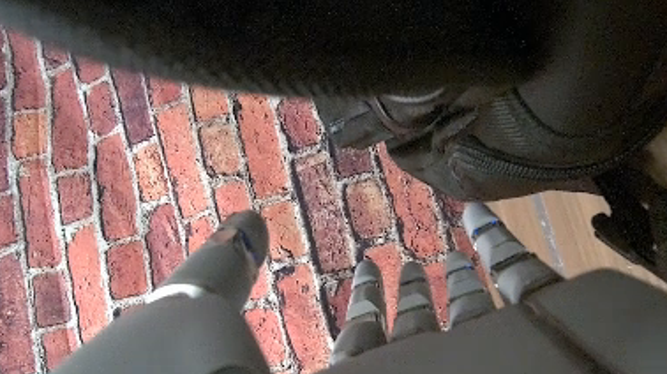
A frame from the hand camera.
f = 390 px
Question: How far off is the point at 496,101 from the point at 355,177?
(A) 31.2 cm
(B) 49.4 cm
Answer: B

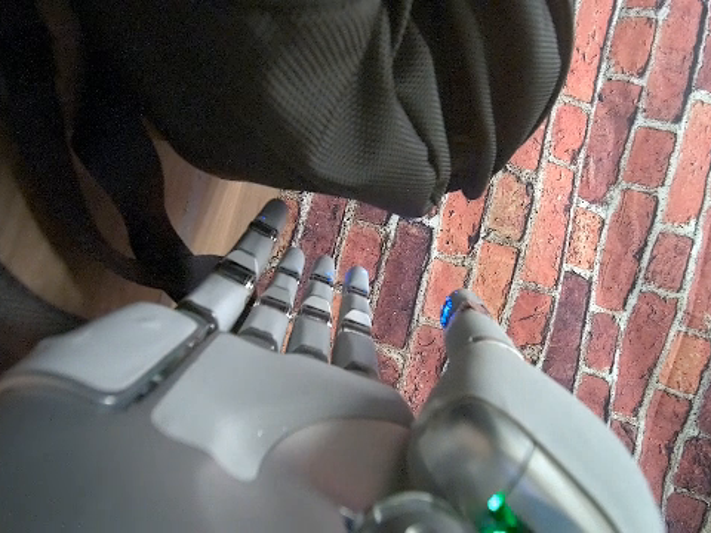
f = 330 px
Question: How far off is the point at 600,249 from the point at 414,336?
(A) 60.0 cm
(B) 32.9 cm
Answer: B

